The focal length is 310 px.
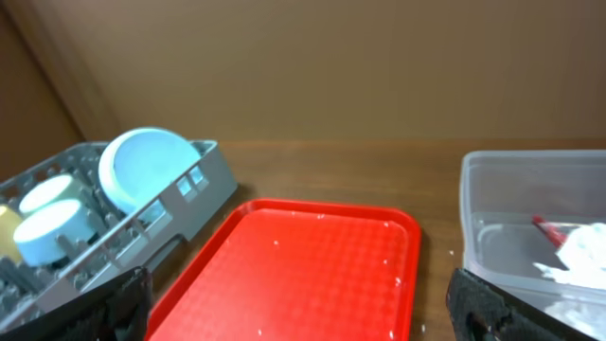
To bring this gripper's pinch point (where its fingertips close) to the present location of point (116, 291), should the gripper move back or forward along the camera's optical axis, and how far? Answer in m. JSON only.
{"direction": "back", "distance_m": 0.019}

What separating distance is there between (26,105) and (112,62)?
0.238 meters

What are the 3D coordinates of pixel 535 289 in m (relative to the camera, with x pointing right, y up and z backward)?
(0.166, -0.085, -0.215)

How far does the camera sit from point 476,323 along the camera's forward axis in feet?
0.264

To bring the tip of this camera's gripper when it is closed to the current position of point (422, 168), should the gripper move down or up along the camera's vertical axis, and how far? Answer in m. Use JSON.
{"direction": "up", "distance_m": 0.038}

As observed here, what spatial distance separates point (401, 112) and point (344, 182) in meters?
0.186

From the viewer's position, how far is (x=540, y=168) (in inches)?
13.16

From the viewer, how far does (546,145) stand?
50.6cm

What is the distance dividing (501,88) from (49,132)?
3.563ft

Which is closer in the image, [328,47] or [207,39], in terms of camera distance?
[328,47]

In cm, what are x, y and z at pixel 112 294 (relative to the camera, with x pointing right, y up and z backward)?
(-4.6, -3.0, -7.5)

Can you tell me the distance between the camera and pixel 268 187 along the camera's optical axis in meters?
0.596

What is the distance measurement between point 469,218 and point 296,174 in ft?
1.197

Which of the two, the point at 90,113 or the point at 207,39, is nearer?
the point at 207,39

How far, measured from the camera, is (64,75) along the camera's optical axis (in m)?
0.863

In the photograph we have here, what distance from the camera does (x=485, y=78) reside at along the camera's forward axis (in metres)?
0.508

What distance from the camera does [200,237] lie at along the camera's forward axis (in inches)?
20.14

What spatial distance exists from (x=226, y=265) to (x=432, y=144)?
1.414 ft

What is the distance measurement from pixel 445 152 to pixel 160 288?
0.521 meters

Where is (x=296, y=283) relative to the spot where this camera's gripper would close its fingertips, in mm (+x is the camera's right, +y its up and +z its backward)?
(-4, -108, -291)

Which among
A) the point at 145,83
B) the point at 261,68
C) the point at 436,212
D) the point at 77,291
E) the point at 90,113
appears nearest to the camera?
the point at 77,291

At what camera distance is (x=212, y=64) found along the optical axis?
718 mm

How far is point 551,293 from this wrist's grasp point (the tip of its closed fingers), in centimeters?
21.7

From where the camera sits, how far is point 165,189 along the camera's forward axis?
0.470 metres

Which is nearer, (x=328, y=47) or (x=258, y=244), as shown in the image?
(x=258, y=244)

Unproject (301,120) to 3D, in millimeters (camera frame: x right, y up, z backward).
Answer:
(3, 112, -706)

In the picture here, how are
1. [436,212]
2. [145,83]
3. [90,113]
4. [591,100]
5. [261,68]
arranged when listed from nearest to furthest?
[436,212] → [591,100] → [261,68] → [145,83] → [90,113]
